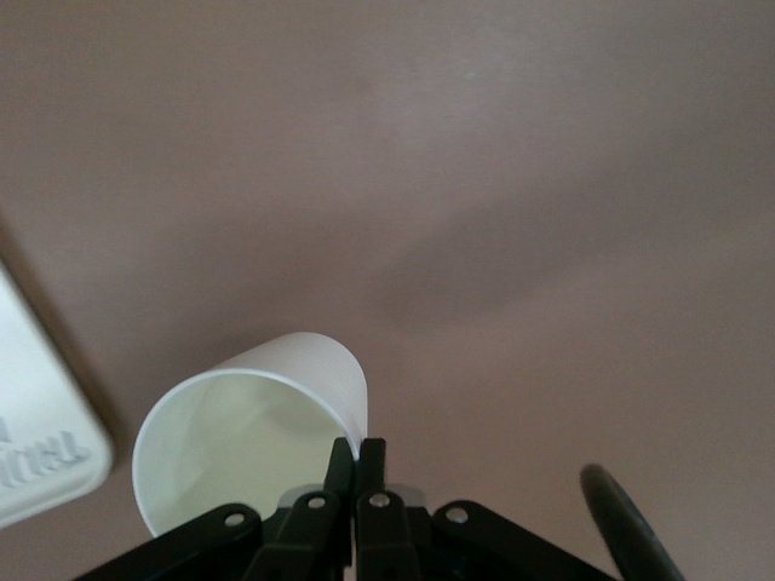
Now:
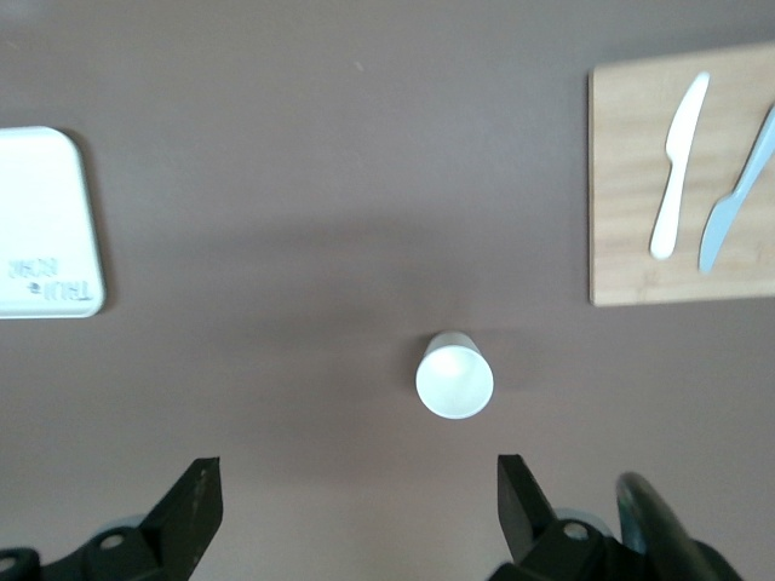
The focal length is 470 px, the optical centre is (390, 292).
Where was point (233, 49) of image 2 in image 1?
out of view
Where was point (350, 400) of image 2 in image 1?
[547, 450]
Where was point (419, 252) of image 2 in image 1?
[598, 186]
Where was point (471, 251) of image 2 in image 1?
[676, 157]
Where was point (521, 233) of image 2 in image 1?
[745, 101]
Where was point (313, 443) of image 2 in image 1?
hidden
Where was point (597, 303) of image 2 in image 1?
out of view
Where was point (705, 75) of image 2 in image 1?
out of view
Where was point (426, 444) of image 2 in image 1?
[671, 468]
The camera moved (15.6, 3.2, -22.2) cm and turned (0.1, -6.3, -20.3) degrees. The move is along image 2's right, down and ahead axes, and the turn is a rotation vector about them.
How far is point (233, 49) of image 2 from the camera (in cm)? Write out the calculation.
Match in image 1: out of view, so can't triangulate
Estimated depth ~ 48.7 cm
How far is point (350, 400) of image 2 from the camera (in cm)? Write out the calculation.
Match in image 1: (547, 450)
Lens distortion: small
With the camera's turn undone = (547, 450) rotated by (-0.1, 6.3, 20.3) degrees = (537, 512)
Shift in x = 537 - 350 = 187 px
Pixels from centre = 537 - 390 = 147 px
Depth = (focal length * move right - pixels from centre * move ahead) / shift = (470 * 15.6 - 147 * (-22.2)) / 187 = (7332 - (-3263.4)) / 187 = 10595.4 / 187 = 56.7 cm
